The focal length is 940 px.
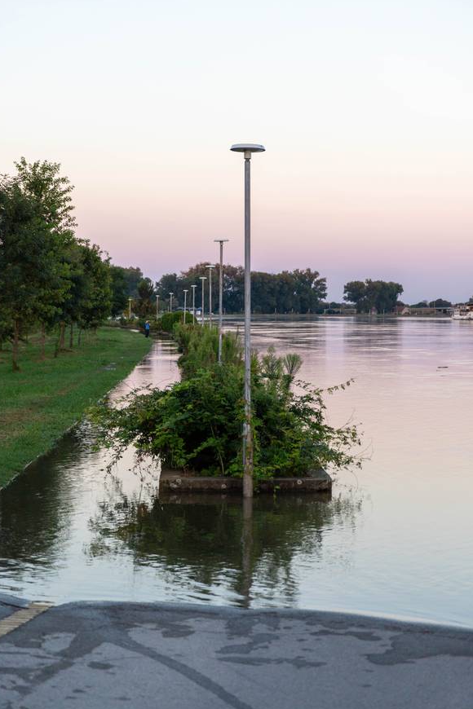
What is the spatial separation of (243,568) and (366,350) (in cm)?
4281

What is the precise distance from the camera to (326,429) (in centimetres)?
1356

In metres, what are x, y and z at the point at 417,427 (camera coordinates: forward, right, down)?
(18.51, 3.57, 1.44)

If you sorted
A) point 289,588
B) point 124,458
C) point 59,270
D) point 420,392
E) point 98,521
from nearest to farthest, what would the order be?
point 289,588
point 98,521
point 124,458
point 420,392
point 59,270

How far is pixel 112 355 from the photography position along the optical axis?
147ft

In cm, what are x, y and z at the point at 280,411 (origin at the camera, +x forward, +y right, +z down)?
(1315, 61, 80)

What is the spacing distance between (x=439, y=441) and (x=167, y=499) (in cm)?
649

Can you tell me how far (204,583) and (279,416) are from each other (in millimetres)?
4891

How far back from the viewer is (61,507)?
37.6 ft

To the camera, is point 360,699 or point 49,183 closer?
point 360,699

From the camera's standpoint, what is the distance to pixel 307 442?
1296 centimetres

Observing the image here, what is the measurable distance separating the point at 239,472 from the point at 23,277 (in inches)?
743

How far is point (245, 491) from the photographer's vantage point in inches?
483

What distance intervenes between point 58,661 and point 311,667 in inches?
64.6

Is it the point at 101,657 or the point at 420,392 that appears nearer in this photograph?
the point at 101,657

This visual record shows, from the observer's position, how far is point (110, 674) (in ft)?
19.2

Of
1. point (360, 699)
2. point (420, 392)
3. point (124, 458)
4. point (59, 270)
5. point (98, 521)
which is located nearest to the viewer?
point (360, 699)

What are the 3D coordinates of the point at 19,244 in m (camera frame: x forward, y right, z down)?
(28.21, -6.56, -3.31)

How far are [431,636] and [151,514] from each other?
17.0ft

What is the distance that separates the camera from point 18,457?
14.6 meters

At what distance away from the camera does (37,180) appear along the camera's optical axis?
36.0m

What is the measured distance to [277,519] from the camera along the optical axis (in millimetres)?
10919

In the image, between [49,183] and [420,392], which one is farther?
[49,183]
